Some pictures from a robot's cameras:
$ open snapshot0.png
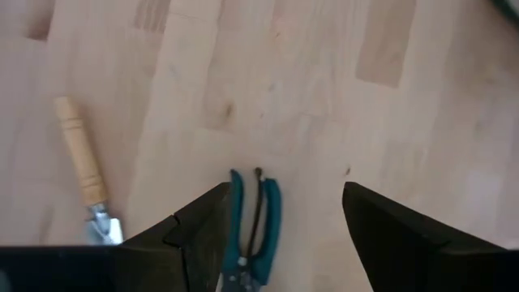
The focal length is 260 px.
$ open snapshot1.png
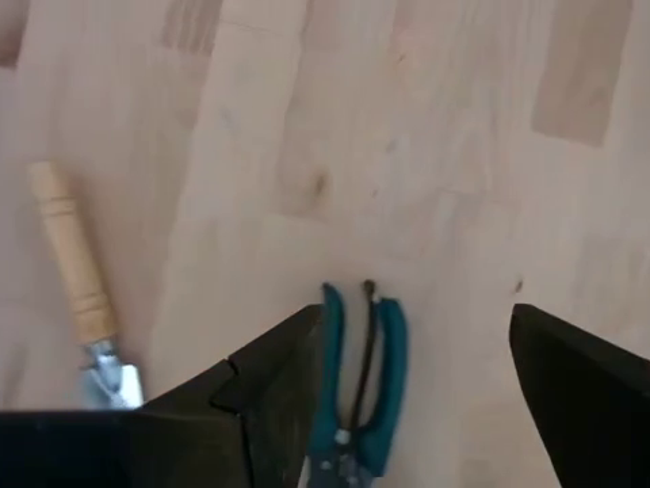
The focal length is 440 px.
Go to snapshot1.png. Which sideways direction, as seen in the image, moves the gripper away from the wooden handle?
right
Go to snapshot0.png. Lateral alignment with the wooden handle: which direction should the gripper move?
left
